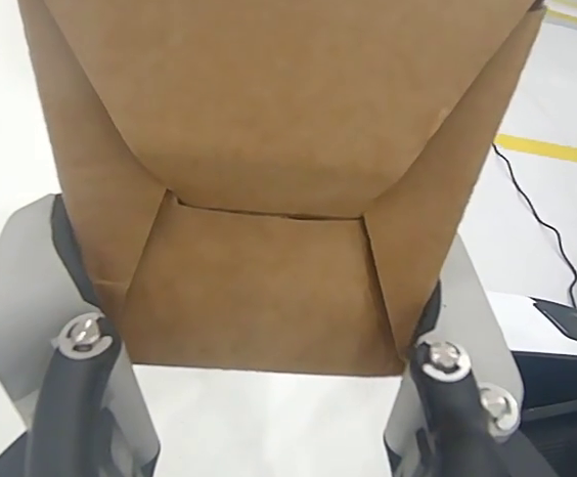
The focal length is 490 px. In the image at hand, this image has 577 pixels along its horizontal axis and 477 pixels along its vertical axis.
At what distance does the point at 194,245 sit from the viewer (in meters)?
0.098

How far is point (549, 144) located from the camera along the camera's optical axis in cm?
201.7

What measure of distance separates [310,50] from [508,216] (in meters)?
1.713

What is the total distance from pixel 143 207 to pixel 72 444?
0.043m

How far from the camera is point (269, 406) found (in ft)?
1.140

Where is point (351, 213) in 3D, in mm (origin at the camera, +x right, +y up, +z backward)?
(12, 5, -96)

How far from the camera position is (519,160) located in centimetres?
187.2

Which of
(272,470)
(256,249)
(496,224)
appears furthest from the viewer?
(496,224)

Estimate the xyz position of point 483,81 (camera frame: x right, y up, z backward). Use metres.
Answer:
(0.031, 0.025, -0.079)

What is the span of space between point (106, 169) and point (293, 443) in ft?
0.960

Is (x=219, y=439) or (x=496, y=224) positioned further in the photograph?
(x=496, y=224)

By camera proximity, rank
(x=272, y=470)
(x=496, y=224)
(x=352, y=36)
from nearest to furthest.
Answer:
(x=352, y=36) → (x=272, y=470) → (x=496, y=224)

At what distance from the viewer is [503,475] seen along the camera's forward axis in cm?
7.3

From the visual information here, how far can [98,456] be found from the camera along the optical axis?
72mm

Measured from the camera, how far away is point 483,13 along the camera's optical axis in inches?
2.77

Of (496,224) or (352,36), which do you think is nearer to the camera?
(352,36)

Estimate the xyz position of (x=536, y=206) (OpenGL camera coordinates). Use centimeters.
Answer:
(85.7, 11.1, -170.8)

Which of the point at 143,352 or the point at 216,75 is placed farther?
the point at 143,352

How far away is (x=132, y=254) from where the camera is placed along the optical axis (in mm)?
96

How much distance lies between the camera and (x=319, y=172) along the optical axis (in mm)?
87

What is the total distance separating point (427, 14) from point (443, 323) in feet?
0.193

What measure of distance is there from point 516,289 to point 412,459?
147.6cm

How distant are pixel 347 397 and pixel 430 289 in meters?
0.291
